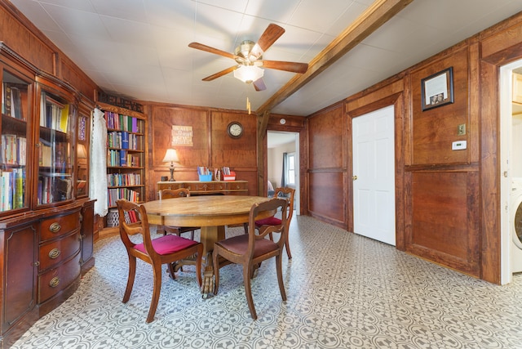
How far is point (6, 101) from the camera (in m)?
1.39
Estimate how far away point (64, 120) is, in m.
1.92
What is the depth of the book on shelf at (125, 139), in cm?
362.5
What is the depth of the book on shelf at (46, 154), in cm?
170.2
